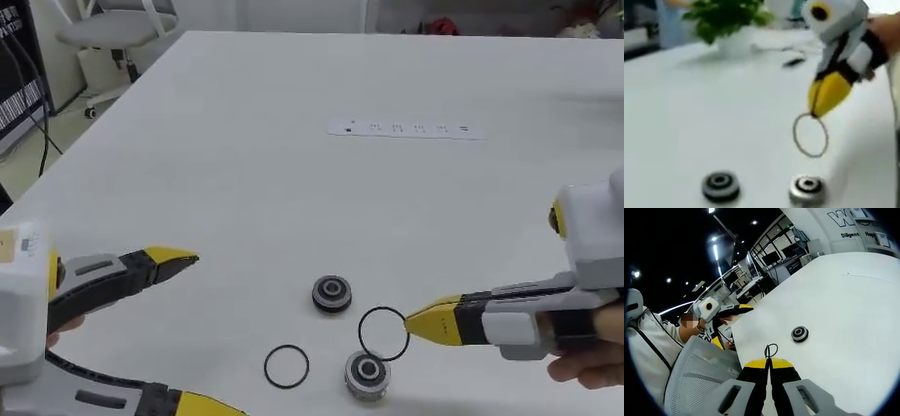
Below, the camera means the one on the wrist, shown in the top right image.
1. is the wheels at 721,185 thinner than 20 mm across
no
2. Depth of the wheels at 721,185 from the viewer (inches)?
The wheels at 721,185 has a depth from the camera of 10 in.
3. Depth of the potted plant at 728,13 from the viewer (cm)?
The potted plant at 728,13 appears at a camera distance of 87 cm.
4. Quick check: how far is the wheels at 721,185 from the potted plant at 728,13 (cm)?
The Euclidean distance from the wheels at 721,185 to the potted plant at 728,13 measures 76 cm.
